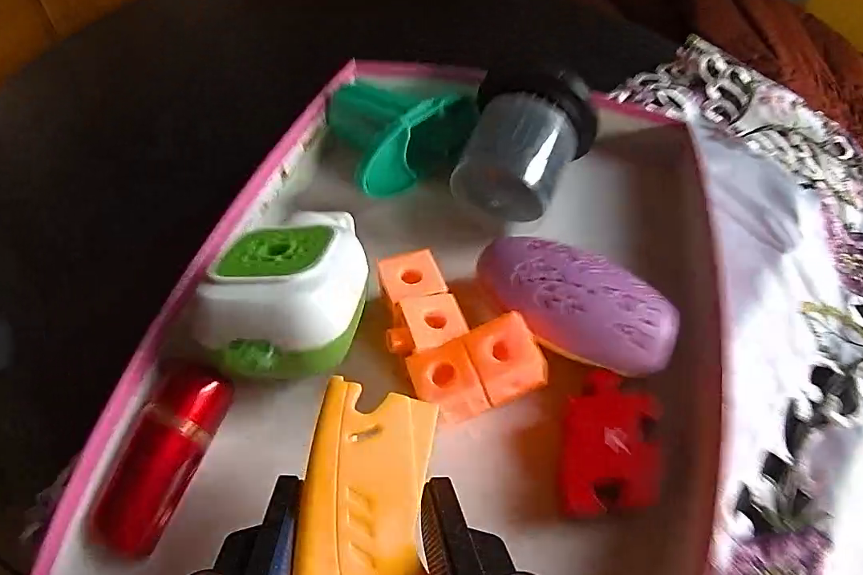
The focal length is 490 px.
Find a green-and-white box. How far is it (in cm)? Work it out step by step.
Location: (284, 298)
Endpoints: (195, 298), (366, 294)
Apparent size = sqrt((366 - 195)^2 + (298 - 294)^2) = 171 px
Real size: about 5.2 cm
Distance from the camera = focal length * real size / apparent size = 490 * 5.2 / 171 = 14.9 cm
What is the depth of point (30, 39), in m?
0.527
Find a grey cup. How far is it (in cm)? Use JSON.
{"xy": [516, 153], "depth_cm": 17.1}
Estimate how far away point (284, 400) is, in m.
0.175
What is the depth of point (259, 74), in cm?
30.9
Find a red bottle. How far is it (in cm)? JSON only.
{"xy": [164, 457], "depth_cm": 14.8}
